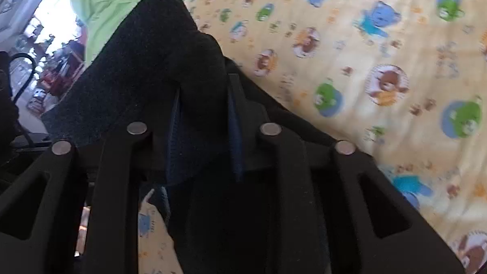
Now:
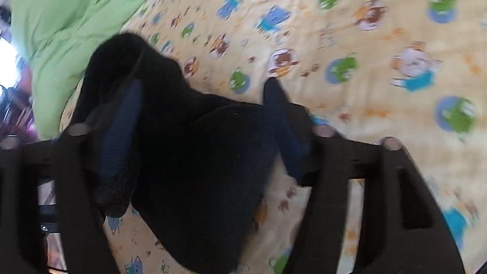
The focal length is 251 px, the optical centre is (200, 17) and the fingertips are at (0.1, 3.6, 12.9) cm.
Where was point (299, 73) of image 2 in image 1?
[408, 107]
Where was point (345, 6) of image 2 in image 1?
[471, 22]
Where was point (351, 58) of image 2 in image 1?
[475, 104]
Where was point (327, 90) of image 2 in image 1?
[441, 144]
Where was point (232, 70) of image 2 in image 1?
[320, 80]
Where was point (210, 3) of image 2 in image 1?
out of view
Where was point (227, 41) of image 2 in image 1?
[318, 37]
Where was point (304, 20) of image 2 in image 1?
[419, 28]
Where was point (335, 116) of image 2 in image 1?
[443, 186]
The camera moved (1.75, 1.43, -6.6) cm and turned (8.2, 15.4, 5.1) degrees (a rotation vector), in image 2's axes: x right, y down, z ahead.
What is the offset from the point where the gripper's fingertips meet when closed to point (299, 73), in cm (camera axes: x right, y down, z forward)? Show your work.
In image 1: (408, 107)
Lens distortion: too large to triangulate
Depth: about 19.2 cm
Right of the camera: about 8.2 cm
Down from the camera: about 4.6 cm
Offset = (right, down, depth) - fingertips = (8.2, 4.6, 19.2) - (0.1, 3.6, 12.9) = (8.1, 1.0, 6.3) cm
Between the fingers? no
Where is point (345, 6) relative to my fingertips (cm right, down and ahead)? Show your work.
In image 1: (471, 22)
Lens distortion: too large to triangulate
Depth: about 19.3 cm
Right of the camera: about 12.7 cm
Down from the camera: about -0.9 cm
Offset = (right, down, depth) - fingertips = (12.7, -0.9, 19.3) - (0.1, 3.6, 12.9) = (12.6, -4.5, 6.4) cm
Between the fingers? no
